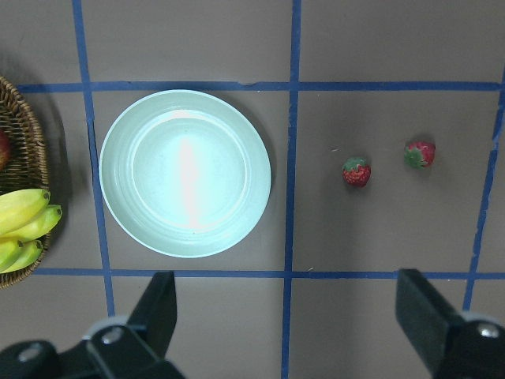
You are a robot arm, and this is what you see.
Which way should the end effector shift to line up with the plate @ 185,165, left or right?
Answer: Left
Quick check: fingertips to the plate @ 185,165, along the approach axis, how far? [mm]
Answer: 287 mm
